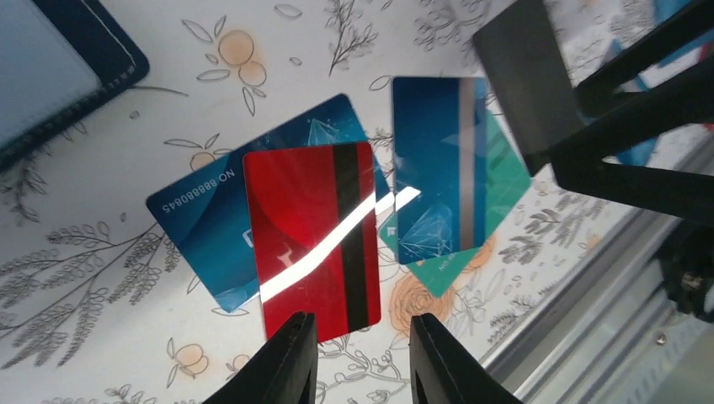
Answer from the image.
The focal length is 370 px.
Query: If this photo is mirrored horizontally, which side of the red credit card @ [308, 183] will the blue credit card @ [199, 206] be on, left or right?
Result: right
Query: If the red credit card @ [308, 183] and the blue credit card @ [199, 206] were packed in a box in reverse order from how the photo shows them, which side would the red credit card @ [308, 183] be on, left or right?
Result: left
